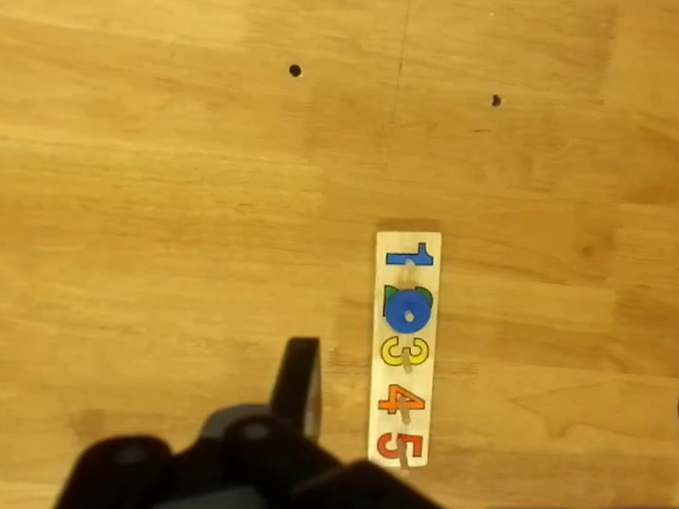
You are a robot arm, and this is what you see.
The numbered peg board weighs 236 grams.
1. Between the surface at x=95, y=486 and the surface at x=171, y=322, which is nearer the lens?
From the camera's viewpoint, the closer of the surface at x=171, y=322 and the surface at x=95, y=486 is the surface at x=95, y=486.
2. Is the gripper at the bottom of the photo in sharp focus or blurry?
Blurry
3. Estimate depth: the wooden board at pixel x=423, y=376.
From the look of it, the wooden board at pixel x=423, y=376 is 59.2 cm from the camera.
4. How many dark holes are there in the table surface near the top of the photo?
Two
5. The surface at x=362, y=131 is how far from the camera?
In camera coordinates, the surface at x=362, y=131 has a depth of 54.9 cm.
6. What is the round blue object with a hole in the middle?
A blue ring on a peg
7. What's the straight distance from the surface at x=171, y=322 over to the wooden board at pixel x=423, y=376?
The surface at x=171, y=322 and the wooden board at pixel x=423, y=376 sit about 22.1 cm from each other.
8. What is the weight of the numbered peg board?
236 grams
